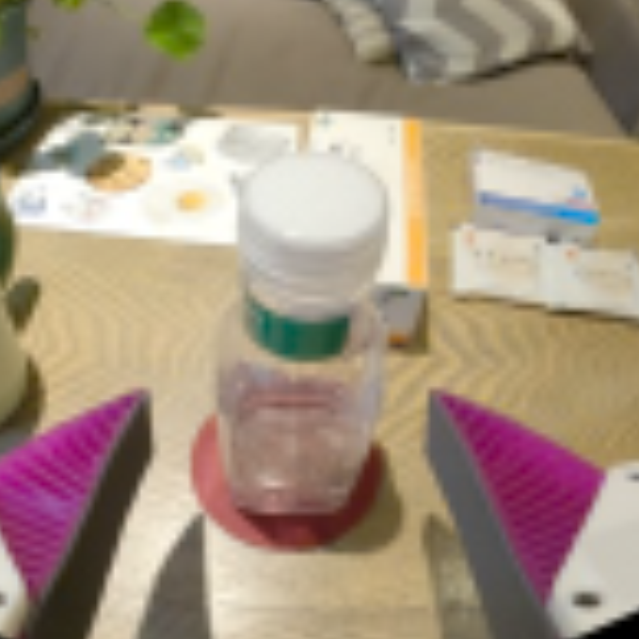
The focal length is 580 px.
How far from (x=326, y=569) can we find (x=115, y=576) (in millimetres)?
92

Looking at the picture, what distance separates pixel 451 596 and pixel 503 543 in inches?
6.39

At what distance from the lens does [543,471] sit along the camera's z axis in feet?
0.386

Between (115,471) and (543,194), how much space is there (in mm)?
349

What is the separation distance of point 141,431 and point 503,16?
1060 millimetres

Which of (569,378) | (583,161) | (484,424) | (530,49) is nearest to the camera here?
(484,424)

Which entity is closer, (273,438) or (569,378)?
(273,438)

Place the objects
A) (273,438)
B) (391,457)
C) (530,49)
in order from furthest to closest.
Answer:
(530,49) > (391,457) > (273,438)

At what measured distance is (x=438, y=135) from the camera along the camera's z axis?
1.526 feet

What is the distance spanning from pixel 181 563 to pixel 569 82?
1.078 m

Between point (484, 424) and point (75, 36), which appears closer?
point (484, 424)

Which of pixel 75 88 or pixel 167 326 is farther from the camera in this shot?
pixel 75 88

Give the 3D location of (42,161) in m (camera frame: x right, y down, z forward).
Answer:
(-0.218, -0.116, 0.404)

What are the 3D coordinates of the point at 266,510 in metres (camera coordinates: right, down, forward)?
(-0.022, 0.087, 0.248)

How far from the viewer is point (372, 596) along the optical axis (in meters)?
0.233

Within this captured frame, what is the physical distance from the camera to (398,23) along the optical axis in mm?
953

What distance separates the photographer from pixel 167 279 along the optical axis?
0.342 metres

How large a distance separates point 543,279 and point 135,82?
0.811 m

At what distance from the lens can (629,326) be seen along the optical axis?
0.340 m

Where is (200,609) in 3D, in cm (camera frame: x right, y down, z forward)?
(-4.8, 13.0, 22.3)

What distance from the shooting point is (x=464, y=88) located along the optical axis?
3.110 ft

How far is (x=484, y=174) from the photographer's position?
39.3 centimetres

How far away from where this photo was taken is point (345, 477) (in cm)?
22.4
